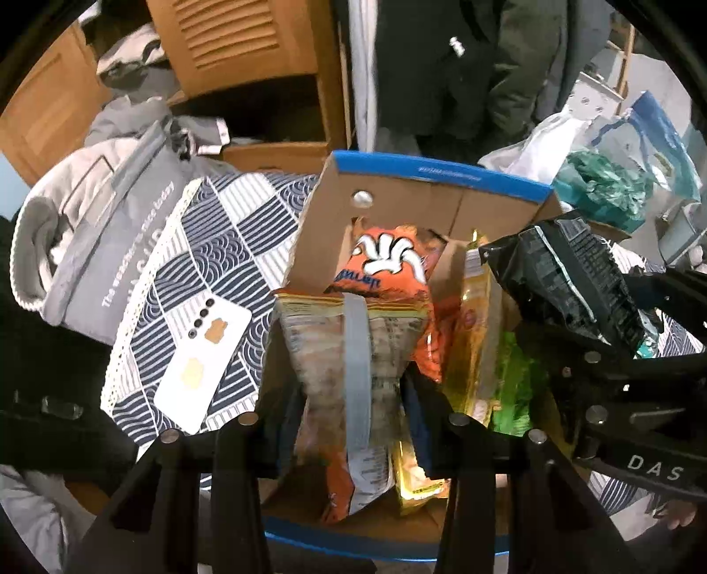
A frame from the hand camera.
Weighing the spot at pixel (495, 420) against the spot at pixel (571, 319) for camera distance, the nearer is the spot at pixel (571, 319).
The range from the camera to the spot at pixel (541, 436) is 6 centimeters.
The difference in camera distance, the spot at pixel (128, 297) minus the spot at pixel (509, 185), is 9 centimeters.
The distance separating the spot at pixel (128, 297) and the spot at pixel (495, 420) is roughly 46 centimeters.
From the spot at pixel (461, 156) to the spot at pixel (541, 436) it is 61 centimeters.
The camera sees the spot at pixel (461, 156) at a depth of 52 centimeters.
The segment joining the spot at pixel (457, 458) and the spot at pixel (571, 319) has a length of 8 centimeters.
